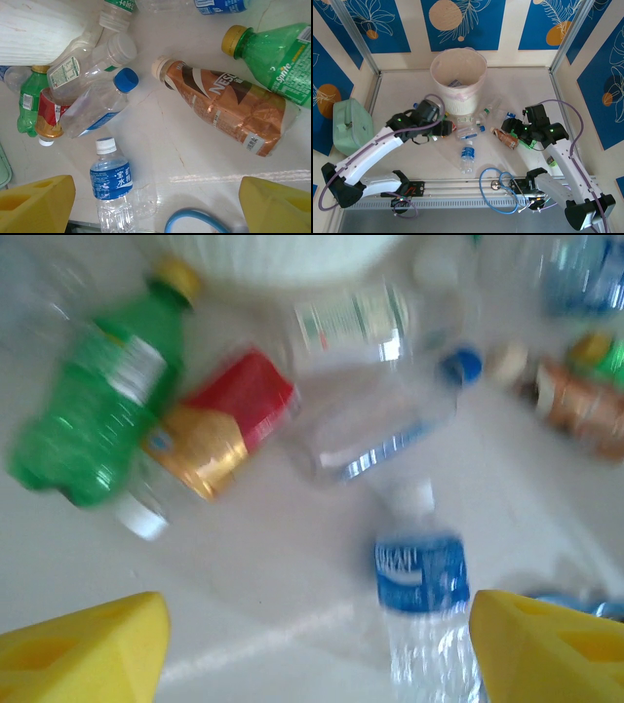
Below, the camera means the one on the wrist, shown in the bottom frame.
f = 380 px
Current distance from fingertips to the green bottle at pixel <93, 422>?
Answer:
Around 177 millimeters, I'd say.
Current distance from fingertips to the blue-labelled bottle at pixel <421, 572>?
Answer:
Around 174 millimeters, I'd say.
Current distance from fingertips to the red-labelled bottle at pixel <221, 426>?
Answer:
Around 152 millimeters, I'd say.
